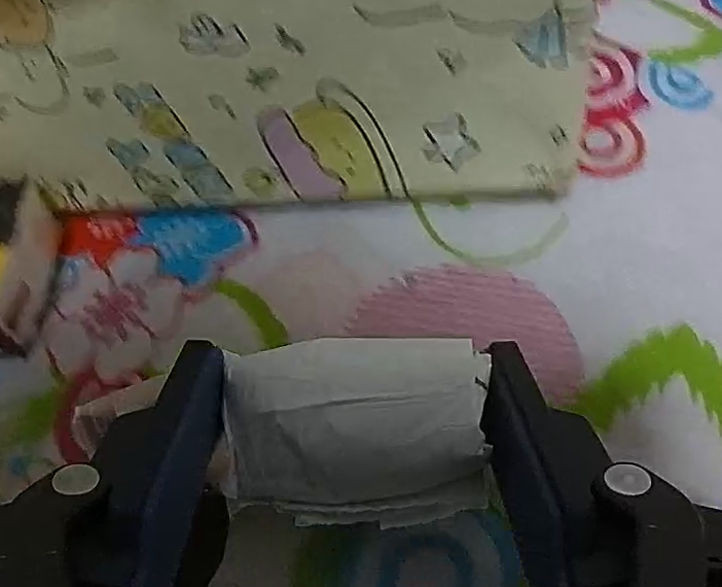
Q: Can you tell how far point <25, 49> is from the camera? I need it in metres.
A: 0.132 m.
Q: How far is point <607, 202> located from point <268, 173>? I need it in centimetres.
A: 9.4 cm.
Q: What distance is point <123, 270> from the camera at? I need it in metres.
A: 0.174 m.
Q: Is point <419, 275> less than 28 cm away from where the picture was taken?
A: Yes.
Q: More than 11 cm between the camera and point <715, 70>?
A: Yes.
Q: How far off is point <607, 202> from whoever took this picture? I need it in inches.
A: 6.6 in.
